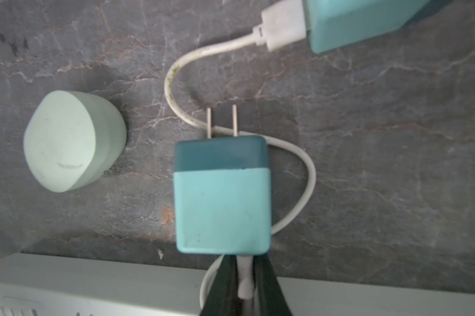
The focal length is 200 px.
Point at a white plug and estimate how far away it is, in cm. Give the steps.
Position in the image: (282, 30)
Edges: (253, 34), (304, 14)
Size in pixels = √((304 - 253)² + (34 - 14)²) = 55 px
True size ≈ 2.4 cm
Depth = focal length × true size / size in pixels = 200 × 2.4 / 55 = 8.7 cm
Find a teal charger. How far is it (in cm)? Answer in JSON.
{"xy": [222, 169], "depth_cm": 8.7}
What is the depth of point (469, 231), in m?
0.094
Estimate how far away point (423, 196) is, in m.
0.097
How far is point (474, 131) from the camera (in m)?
0.091
